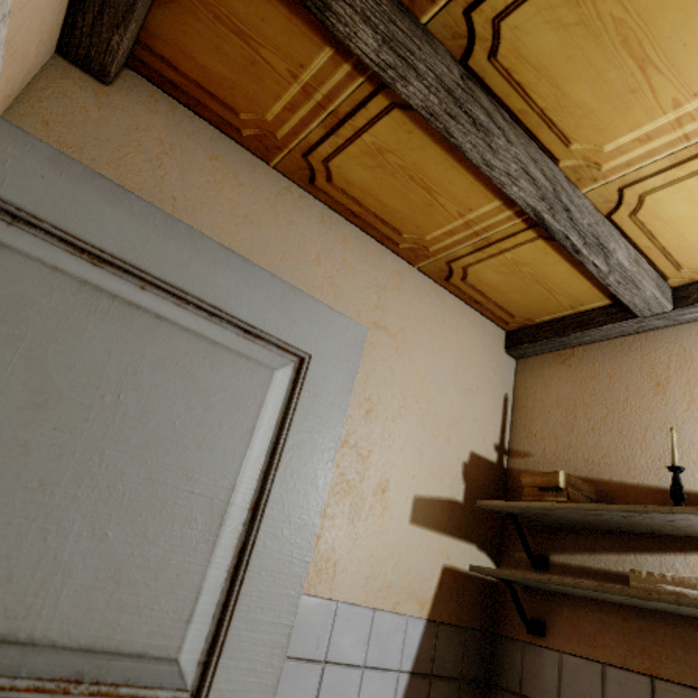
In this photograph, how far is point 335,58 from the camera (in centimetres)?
150

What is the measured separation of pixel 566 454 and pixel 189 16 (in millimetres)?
2287

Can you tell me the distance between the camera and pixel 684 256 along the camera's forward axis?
189 centimetres

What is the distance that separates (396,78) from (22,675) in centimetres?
152

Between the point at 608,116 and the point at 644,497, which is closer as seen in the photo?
the point at 608,116

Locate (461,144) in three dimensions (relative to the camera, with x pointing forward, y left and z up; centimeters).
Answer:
(154, -37, 67)

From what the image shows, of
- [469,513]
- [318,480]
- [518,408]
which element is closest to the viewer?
[318,480]

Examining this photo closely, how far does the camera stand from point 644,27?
1179mm

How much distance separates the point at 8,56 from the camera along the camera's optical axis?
4.15 ft

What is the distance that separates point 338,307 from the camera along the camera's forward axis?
2105 millimetres

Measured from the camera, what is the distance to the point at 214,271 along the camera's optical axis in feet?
3.64

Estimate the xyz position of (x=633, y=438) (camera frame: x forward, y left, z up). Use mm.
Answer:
(2079, -1220, -376)

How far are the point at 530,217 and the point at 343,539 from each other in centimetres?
138

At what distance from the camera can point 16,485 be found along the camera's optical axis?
0.85 m

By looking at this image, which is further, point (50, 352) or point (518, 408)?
point (518, 408)

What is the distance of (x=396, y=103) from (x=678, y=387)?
1.62 m

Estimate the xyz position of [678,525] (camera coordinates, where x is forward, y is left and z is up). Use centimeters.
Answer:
(167, -112, -59)

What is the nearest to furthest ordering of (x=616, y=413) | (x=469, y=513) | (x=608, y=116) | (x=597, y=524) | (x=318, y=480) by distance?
(x=318, y=480), (x=608, y=116), (x=597, y=524), (x=616, y=413), (x=469, y=513)

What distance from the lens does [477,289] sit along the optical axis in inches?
96.9

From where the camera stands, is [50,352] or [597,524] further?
[597,524]

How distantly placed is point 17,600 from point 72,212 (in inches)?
25.5

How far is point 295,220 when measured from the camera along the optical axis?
2.05 m

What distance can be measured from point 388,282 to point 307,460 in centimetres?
131
